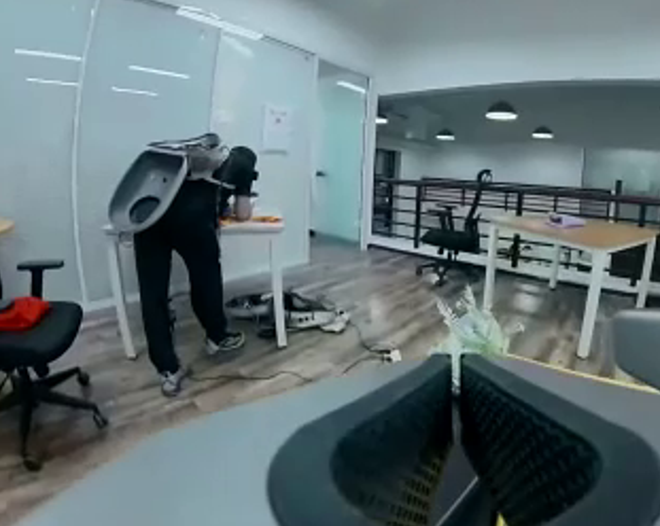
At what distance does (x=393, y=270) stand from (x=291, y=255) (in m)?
1.07

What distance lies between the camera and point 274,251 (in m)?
1.89

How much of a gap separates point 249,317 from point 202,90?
1.83 m

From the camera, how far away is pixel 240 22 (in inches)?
99.76

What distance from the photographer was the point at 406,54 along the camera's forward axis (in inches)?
132.52

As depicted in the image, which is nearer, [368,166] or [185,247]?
[185,247]

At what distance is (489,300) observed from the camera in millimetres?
2200

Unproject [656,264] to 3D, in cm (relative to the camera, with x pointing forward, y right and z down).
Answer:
(159.5, 237.5, 12.6)

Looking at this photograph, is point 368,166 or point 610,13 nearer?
point 610,13

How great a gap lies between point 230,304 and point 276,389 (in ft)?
2.99

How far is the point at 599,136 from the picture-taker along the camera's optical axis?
3.22 meters

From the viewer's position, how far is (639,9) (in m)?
1.35

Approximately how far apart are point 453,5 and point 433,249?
9.773ft

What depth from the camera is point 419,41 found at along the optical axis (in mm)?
3192

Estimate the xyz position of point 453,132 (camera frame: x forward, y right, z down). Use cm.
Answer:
(456.9, 187.0, -208.4)

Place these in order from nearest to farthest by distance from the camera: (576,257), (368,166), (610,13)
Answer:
(610,13), (576,257), (368,166)

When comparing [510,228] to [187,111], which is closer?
[510,228]

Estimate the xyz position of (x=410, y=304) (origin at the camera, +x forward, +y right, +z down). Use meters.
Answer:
(2.471, 0.604, 0.332)

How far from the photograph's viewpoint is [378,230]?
482.7 centimetres

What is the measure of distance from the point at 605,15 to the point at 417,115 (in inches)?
129.88

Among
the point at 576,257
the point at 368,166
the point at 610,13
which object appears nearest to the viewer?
the point at 610,13

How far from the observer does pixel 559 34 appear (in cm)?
199.9

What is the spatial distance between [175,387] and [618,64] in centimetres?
391.0
